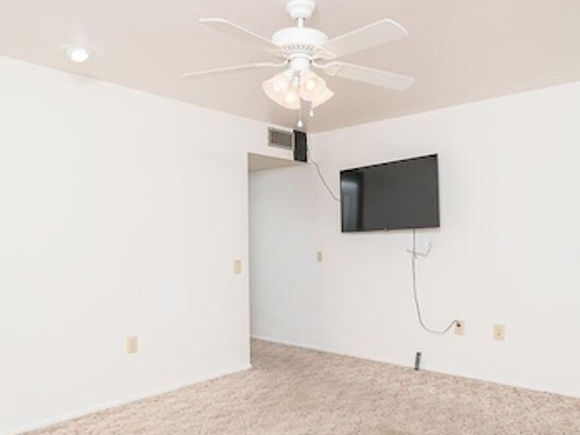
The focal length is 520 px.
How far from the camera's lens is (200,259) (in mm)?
4191

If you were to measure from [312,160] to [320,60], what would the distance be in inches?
106

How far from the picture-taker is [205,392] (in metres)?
3.76

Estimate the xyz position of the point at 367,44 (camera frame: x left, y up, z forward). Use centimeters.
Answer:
(-31, 68, 212)

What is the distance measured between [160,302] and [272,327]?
2.03 metres

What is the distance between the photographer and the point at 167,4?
2461 millimetres

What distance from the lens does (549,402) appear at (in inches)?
134

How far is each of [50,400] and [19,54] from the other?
2105 mm

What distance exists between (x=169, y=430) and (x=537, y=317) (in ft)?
8.92

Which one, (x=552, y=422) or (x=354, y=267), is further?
(x=354, y=267)

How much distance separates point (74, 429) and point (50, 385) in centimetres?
34

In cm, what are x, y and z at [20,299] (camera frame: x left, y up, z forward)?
(164, -51, 313)

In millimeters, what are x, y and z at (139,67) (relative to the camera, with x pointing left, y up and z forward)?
(936, 915, 3325)

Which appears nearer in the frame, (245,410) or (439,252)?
(245,410)

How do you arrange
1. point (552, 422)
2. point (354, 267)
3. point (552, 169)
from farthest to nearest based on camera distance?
point (354, 267) → point (552, 169) → point (552, 422)

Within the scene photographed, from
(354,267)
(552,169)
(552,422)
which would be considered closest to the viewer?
(552,422)

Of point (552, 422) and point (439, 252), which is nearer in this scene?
point (552, 422)

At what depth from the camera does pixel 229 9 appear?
249cm

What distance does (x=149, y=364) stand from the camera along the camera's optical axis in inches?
147

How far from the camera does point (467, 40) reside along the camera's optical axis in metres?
2.91

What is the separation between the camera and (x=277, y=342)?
5534 millimetres

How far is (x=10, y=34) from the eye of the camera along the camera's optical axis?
2.82 metres

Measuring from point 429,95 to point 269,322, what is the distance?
9.82ft
